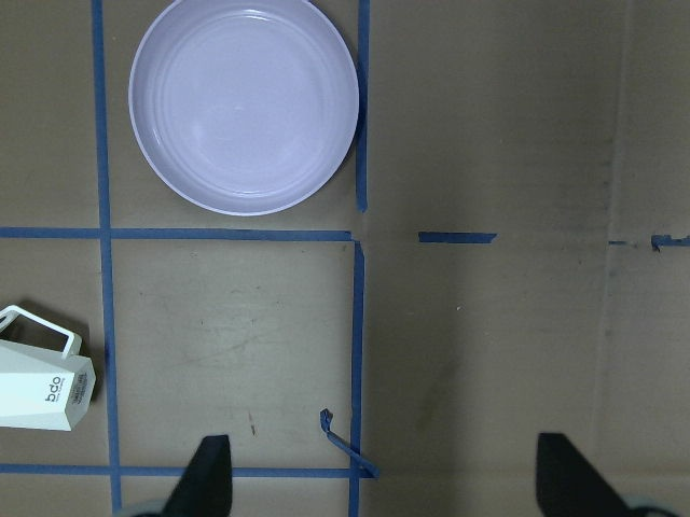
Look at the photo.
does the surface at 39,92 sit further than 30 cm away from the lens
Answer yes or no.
yes
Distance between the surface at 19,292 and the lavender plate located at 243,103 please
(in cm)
28.1
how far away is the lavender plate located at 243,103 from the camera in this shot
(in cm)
45.6
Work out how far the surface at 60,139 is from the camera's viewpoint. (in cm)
46.1
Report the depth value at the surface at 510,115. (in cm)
46.3
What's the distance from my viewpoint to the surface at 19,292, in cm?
47.8
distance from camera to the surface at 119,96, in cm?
45.7
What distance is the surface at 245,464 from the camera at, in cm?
50.2
